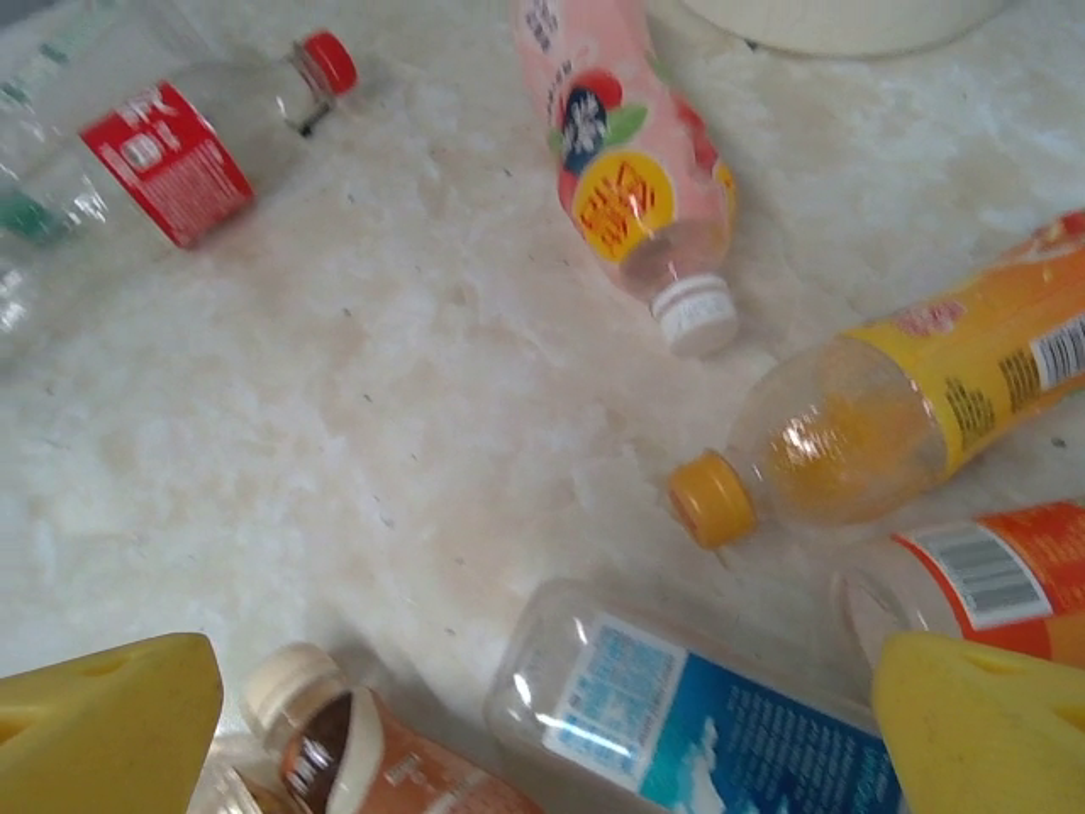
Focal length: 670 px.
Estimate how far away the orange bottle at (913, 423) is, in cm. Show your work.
True span ≈ 5.9 cm
Edges: (862, 326), (944, 482)
Apparent span = √((944 - 862)² + (482 - 326)²) = 176 px
Distance from the camera = focal length · true span / apparent span = 670 · 5.9 / 176 = 22.5 cm
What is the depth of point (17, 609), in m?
0.265
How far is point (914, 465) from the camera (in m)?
0.216
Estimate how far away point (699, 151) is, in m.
0.265
